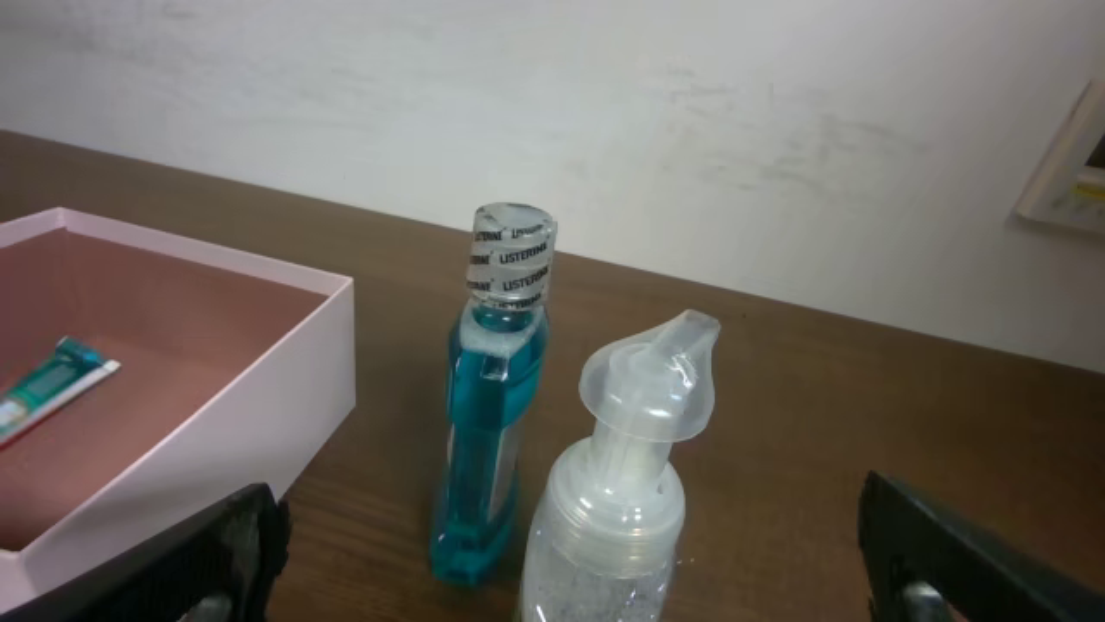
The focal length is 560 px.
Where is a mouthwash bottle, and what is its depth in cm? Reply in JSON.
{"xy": [501, 330], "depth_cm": 20.9}
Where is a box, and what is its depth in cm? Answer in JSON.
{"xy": [220, 322], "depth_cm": 34.8}
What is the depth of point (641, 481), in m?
0.156
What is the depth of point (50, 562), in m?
0.163
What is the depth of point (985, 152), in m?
0.505
